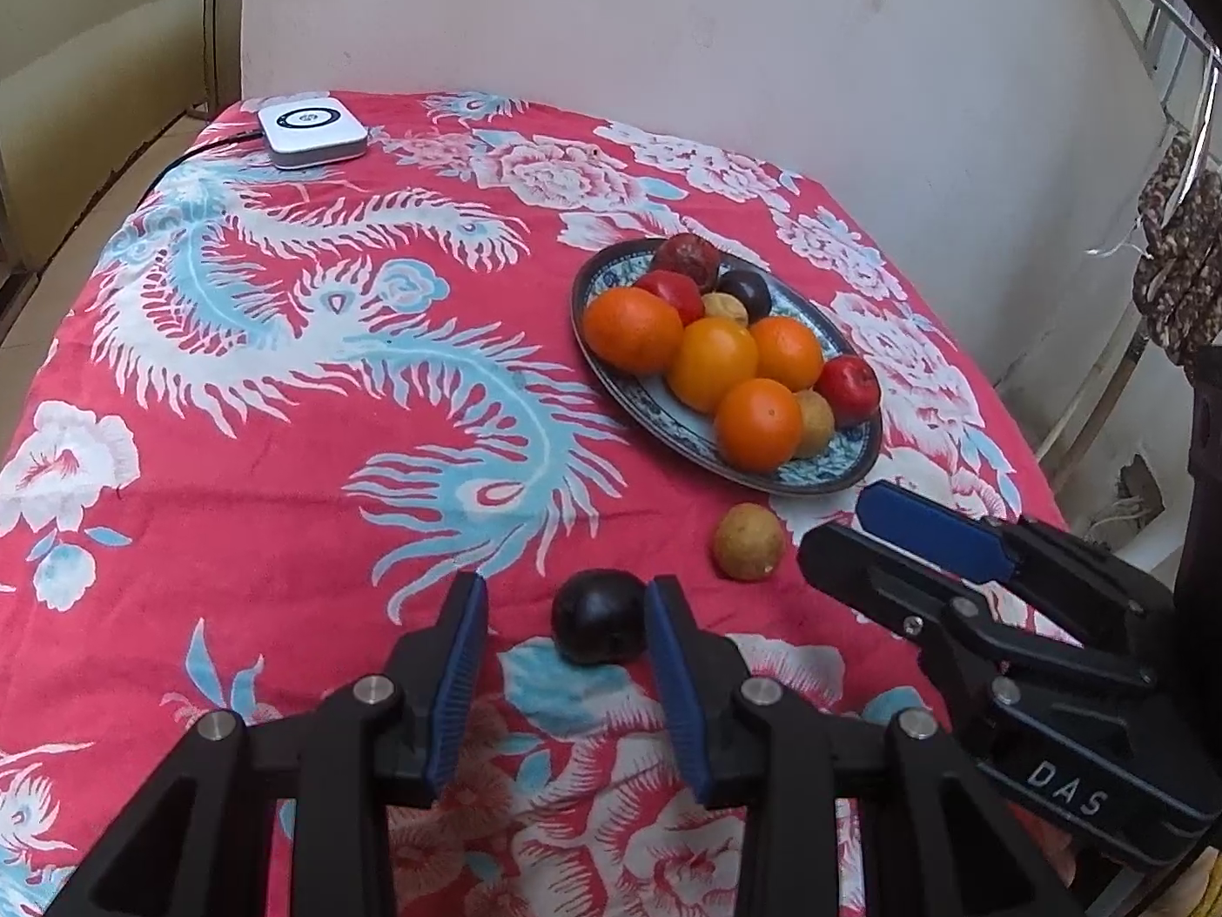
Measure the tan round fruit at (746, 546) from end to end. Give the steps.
True size ≈ 2.4 cm
Endpoints: (727, 577), (770, 510)
Size in the image = √((770 − 727)² + (577 − 510)²) = 80 px
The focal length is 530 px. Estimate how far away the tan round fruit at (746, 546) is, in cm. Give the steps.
Distance from the camera = focal length × true size / size in the image = 530 × 2.4 / 80 = 15.9 cm
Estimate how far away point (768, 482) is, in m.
0.17
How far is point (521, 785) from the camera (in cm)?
10.9
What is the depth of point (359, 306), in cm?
19.1
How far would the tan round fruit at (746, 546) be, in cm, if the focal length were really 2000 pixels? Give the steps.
Distance from the camera = focal length × true size / size in the image = 2000 × 2.4 / 80 = 60.0 cm
